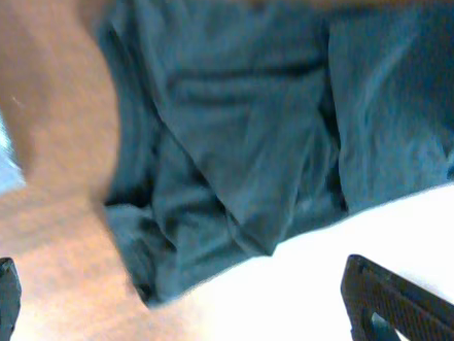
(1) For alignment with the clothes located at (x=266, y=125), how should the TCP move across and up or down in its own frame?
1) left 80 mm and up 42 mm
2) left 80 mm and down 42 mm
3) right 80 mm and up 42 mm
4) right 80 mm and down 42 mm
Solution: 4) right 80 mm and down 42 mm
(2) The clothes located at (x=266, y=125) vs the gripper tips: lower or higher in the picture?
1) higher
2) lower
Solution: 1) higher
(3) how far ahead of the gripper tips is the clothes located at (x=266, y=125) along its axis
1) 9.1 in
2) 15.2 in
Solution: 1) 9.1 in
